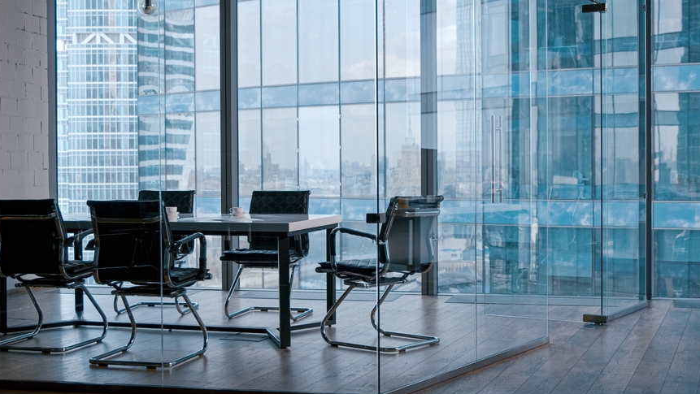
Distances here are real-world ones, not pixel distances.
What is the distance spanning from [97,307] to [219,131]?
1155 millimetres

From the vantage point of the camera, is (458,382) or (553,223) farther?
(553,223)

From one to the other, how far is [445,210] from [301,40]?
1241 millimetres

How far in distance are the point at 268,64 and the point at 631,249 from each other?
3.48m

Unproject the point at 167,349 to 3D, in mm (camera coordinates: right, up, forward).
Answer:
(-936, -785, 4060)

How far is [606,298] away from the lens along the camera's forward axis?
5957mm

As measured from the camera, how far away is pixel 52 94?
4.05 metres

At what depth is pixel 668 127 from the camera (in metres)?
7.48

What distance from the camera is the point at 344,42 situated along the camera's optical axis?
404 cm

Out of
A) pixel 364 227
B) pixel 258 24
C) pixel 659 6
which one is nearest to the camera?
pixel 364 227

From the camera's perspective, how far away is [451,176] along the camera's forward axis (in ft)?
13.6

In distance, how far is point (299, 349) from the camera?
442 centimetres

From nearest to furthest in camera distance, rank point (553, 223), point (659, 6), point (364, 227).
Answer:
point (364, 227), point (553, 223), point (659, 6)

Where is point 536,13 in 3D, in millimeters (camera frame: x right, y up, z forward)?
(1204, 1183, 5107)

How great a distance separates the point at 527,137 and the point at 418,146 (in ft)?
4.29

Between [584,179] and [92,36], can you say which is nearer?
[92,36]

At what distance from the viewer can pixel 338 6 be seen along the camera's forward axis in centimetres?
401

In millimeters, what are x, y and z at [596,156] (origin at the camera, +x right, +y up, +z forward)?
(1886, 311, 6062)

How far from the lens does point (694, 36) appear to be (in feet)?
25.5

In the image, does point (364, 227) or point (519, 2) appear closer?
point (364, 227)

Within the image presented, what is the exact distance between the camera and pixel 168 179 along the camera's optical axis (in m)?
4.01

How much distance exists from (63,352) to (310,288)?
138 centimetres

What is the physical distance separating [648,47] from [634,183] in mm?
1279
